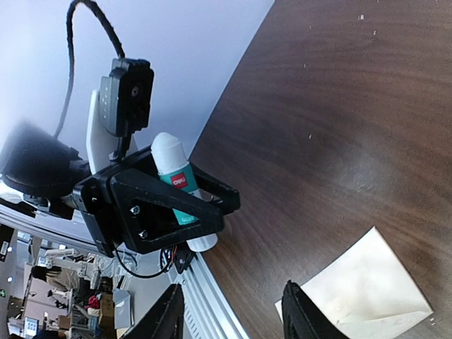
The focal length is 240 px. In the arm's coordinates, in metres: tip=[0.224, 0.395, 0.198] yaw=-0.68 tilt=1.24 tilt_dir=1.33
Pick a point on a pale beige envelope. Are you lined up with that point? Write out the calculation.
Pale beige envelope: at (366, 292)
Where the gripper would land if lowered vertically: (380, 287)
Offset right in the picture ≈ -0.017 m
Offset up in the picture ≈ -0.002 m
Picture right, in the arm's axes = (cos(yaw), sin(yaw)) = (cos(-0.68), sin(-0.68)) = (0.778, -0.629)
Picture up, in the arm's axes = (-sin(yaw), cos(yaw)) = (0.629, 0.778)
Move = offset right × picture right + offset up × picture up = -0.017 × (0.778, -0.629) + (-0.002) × (0.629, 0.778) = (-0.014, 0.009) m
Goal = tip + move = (0.224, 0.395) + (-0.014, 0.009) = (0.210, 0.404) m
Length of the move = √((-0.014)² + 0.009²) = 0.017 m
Lined up (within 0.02 m)? 0.017 < 0.02, so yes
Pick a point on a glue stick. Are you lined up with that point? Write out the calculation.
Glue stick: at (174, 169)
Where the gripper would land if lowered vertically: (380, 287)
Offset right in the picture ≈ -0.038 m
Offset up in the picture ≈ 0.080 m
Picture right, in the arm's axes = (cos(yaw), sin(yaw)) = (cos(-0.68), sin(-0.68)) = (0.778, -0.629)
Picture up, in the arm's axes = (-sin(yaw), cos(yaw)) = (0.629, 0.778)
Move = offset right × picture right + offset up × picture up = -0.038 × (0.778, -0.629) + 0.080 × (0.629, 0.778) = (0.021, 0.086) m
Goal = tip + move = (0.224, 0.395) + (0.021, 0.086) = (0.245, 0.481) m
Length of the move = √(0.021² + 0.086²) = 0.089 m
Lined up (within 0.02 m)? 0.089 ≥ 0.02, so no
